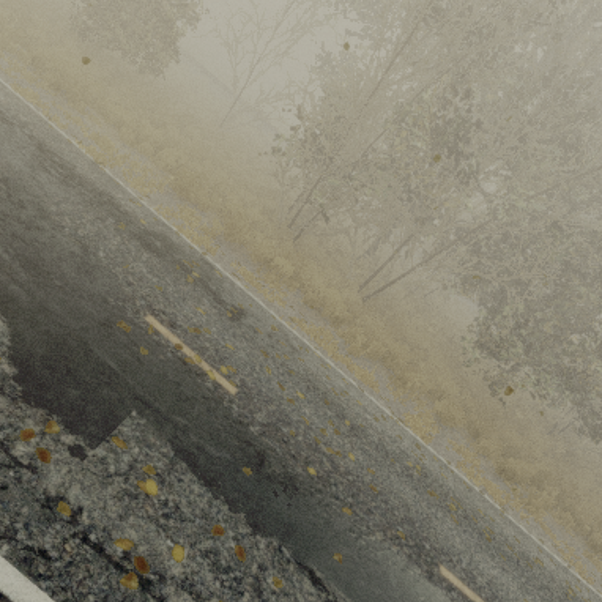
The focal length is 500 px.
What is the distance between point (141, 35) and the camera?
16.7 m

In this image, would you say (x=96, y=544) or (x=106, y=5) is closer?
(x=96, y=544)

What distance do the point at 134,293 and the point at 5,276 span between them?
5.85 ft

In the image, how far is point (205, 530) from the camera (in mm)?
4289

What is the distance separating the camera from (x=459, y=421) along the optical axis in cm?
1209

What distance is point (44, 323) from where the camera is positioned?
4856mm

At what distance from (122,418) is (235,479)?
4.45ft

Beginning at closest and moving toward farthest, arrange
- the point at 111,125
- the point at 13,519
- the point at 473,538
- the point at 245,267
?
the point at 13,519, the point at 473,538, the point at 245,267, the point at 111,125

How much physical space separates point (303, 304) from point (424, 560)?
22.1 ft

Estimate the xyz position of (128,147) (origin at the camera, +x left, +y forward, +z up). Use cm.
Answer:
(428, 1233, 374)

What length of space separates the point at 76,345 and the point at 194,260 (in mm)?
4303

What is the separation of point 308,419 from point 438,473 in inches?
134

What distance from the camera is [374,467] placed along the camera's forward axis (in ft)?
24.5

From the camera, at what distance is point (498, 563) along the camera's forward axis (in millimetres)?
7895

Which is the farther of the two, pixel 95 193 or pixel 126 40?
pixel 126 40

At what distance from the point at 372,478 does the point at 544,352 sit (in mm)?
10461

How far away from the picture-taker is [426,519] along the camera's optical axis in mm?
7341

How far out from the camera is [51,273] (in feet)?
18.3

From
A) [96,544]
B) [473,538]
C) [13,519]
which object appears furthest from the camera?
[473,538]

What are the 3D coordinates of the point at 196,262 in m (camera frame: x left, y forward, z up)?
(1.93, 9.04, 0.67)

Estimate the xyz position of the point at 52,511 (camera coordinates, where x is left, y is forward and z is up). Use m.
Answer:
(1.86, 3.43, -1.57)

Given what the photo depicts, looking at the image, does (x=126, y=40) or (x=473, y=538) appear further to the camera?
(x=126, y=40)

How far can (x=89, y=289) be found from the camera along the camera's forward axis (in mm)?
5863
